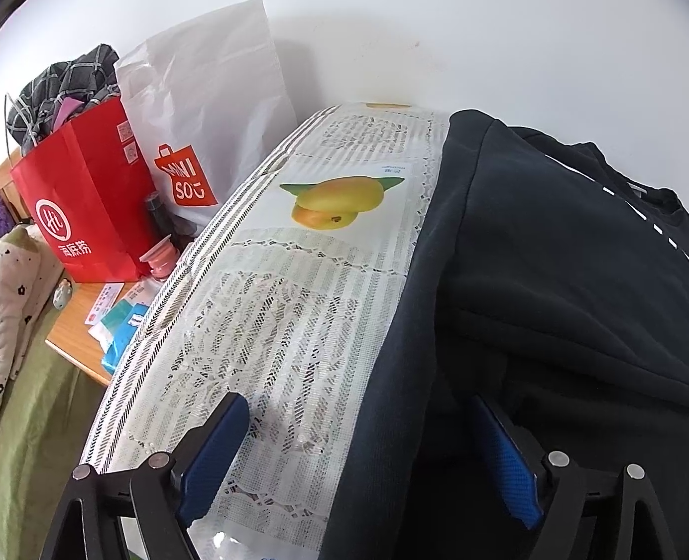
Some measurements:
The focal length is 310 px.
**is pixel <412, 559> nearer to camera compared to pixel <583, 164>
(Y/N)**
Y

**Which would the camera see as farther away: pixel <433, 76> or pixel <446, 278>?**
Pixel <433, 76>, I'd say.

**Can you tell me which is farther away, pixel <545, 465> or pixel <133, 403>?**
That's pixel <133, 403>.

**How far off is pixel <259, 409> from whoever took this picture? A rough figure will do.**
The depth is 111 mm.

